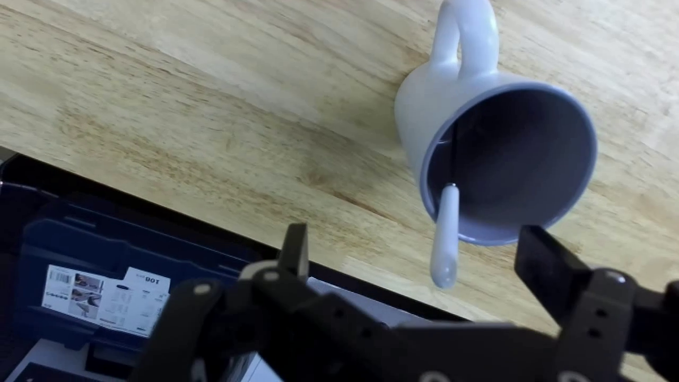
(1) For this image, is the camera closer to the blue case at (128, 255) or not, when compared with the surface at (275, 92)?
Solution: No
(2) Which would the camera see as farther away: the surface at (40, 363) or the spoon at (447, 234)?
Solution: The surface at (40, 363) is further away.
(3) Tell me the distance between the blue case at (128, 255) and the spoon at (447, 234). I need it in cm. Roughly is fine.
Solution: Just about 57 cm.
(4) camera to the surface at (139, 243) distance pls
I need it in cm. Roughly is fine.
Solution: 60 cm from the camera.
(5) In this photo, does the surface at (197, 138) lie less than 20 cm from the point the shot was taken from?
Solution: No
